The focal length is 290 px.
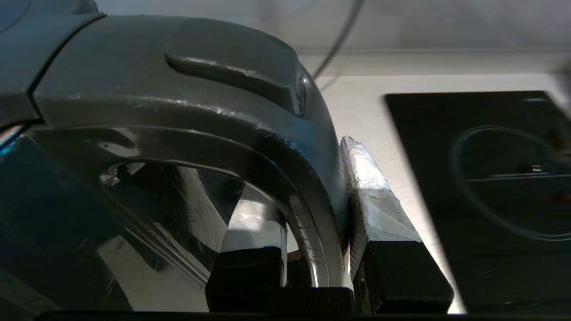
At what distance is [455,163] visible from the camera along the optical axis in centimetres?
44.4

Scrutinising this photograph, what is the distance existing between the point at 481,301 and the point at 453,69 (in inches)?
15.55

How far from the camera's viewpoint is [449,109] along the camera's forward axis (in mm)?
502

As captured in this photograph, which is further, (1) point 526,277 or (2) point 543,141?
(2) point 543,141

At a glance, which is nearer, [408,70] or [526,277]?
[526,277]

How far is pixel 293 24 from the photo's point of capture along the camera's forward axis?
1.419ft

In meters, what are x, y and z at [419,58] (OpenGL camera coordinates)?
(0.229, 0.186, -0.505)

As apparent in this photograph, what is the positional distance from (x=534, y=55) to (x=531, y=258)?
392 millimetres

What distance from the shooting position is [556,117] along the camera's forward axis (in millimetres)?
498

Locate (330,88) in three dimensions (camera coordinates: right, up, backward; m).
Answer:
(0.074, 0.133, -0.502)

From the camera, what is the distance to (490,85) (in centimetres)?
53.3

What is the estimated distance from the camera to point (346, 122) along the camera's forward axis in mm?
472

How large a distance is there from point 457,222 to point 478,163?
11.8 cm

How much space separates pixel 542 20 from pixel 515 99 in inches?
5.04

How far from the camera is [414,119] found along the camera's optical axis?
0.487 metres

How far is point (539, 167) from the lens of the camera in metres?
0.443

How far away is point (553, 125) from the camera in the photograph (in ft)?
1.606

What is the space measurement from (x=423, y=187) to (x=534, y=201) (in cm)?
15.6

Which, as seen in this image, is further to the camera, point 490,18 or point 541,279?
point 490,18

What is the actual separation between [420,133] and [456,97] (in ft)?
0.376

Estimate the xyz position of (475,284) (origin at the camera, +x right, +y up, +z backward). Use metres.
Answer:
(0.222, -0.142, -0.342)
